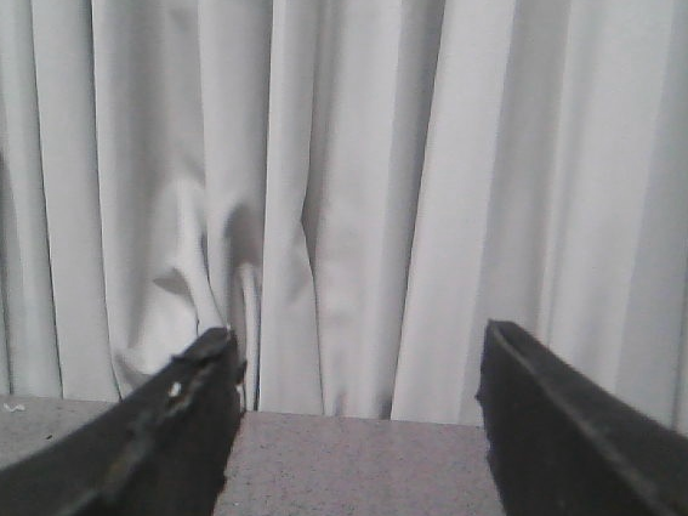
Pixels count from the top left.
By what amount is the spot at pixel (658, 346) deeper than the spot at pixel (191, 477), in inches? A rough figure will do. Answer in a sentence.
The spot at pixel (658, 346) is farther by 23 inches.
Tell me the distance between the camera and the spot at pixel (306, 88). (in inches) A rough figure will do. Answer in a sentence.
The depth is 26 inches.
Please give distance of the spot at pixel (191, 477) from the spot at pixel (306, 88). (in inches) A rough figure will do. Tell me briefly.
24 inches or so.
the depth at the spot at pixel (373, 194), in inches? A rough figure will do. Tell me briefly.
Approximately 27 inches.
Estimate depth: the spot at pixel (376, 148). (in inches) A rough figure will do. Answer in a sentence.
The camera is 26 inches from the spot at pixel (376, 148).
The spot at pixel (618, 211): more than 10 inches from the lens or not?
yep
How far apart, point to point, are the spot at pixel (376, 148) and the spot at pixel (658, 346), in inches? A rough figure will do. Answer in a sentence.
I'd say 15 inches.
